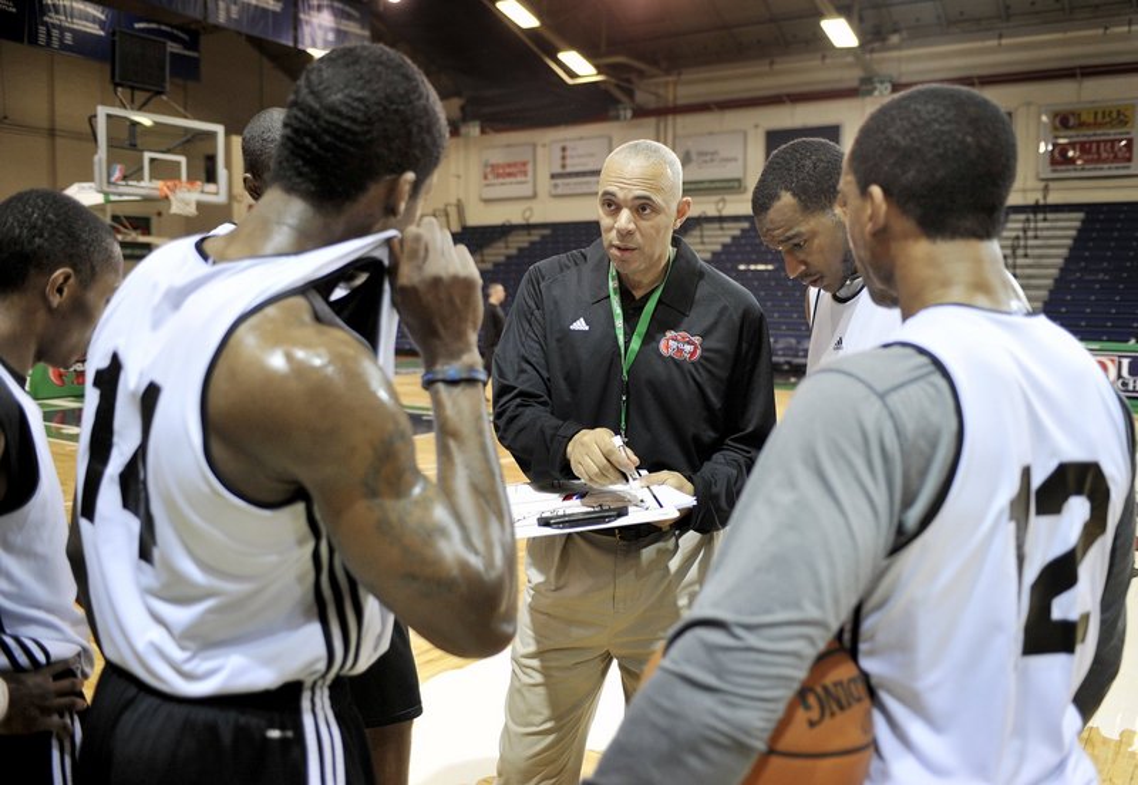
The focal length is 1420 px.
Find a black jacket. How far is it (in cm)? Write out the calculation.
Position in the image: (665, 380)
Edges: (502, 340), (773, 411)
Apparent size = sqrt((773 - 502)^2 + (411 - 340)^2) = 280 px
True size ≈ 49.7 cm
Depth = focal length * true size / apparent size = 1420 * 49.7 / 280 = 252.1 cm
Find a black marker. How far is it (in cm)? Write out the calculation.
Position in the image: (582, 518)
Edges: (538, 524), (628, 512)
Apparent size = sqrt((628 - 538)^2 + (524 - 512)^2) = 91 px
True size ≈ 14.5 cm
Depth = focal length * true size / apparent size = 1420 * 14.5 / 91 = 226.3 cm
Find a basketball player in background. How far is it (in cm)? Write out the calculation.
Position in the image: (817, 249)
Edges: (783, 147), (854, 349)
Apparent size = sqrt((854 - 783)^2 + (349 - 147)^2) = 214 px
True size ≈ 38.0 cm
Depth = focal length * true size / apparent size = 1420 * 38.0 / 214 = 252.1 cm
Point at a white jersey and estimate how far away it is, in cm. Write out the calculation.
Position in the image: (181, 518)
Edges: (168, 245), (236, 689)
Apparent size = sqrt((236 - 168)^2 + (689 - 245)^2) = 449 px
True size ≈ 53.3 cm
Depth = focal length * true size / apparent size = 1420 * 53.3 / 449 = 168.6 cm
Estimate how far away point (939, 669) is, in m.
1.54
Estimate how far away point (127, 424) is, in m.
1.69
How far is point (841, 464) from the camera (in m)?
1.50
